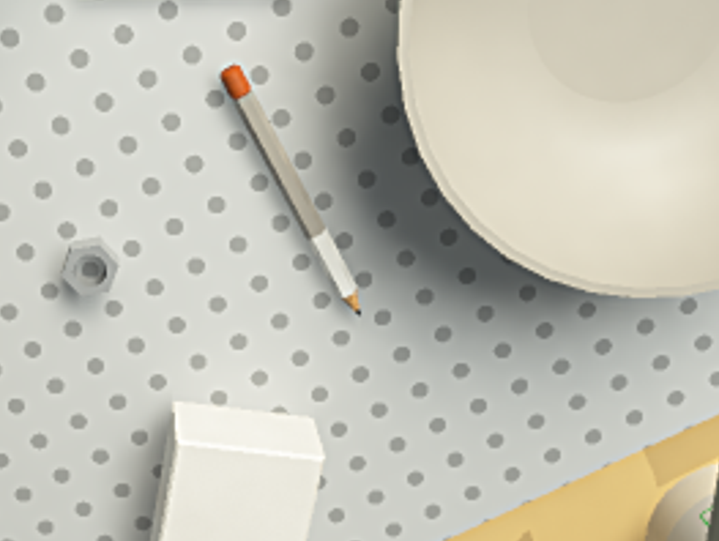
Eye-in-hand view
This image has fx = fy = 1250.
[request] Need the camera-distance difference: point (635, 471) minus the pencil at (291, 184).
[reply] Approx. 0.069 m.
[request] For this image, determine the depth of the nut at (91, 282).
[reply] Approx. 0.392 m.
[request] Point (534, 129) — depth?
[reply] Approx. 0.398 m.
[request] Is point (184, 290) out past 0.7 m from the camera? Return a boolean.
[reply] False
